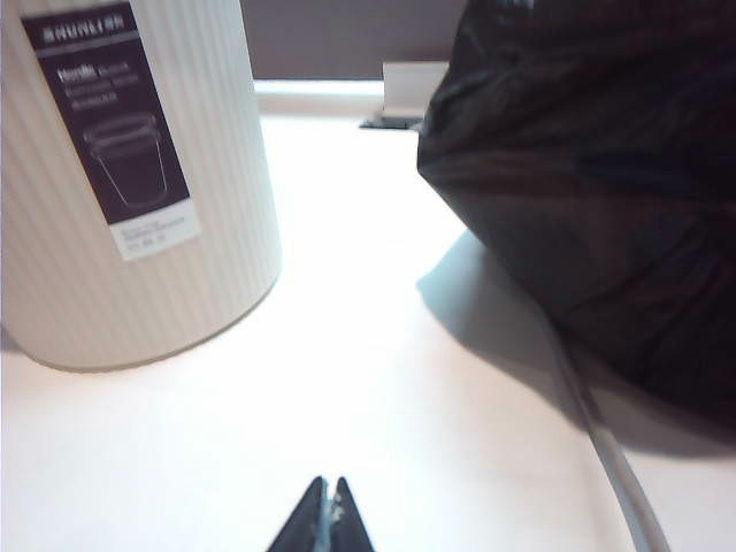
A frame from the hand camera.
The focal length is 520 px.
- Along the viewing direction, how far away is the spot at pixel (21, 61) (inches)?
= 8.4
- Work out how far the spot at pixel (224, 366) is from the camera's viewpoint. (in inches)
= 12.4
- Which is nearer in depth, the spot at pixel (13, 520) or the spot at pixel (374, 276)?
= spot at pixel (13, 520)
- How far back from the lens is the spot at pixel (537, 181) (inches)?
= 9.1
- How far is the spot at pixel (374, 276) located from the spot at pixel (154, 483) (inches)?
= 7.5
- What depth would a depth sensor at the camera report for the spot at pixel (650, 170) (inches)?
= 7.7
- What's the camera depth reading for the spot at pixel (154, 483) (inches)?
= 9.8
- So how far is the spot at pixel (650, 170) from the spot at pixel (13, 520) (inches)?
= 12.4
